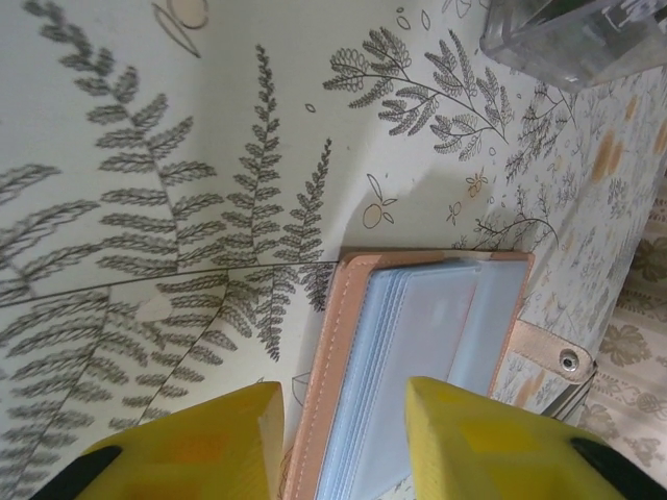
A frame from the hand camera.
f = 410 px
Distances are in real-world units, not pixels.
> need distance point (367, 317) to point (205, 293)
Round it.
5 cm
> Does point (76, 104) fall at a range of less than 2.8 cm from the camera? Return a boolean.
false
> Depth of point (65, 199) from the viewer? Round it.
7 cm
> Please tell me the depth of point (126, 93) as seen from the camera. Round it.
7 cm
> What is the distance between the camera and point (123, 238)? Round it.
8 cm
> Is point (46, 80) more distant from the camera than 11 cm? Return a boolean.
false
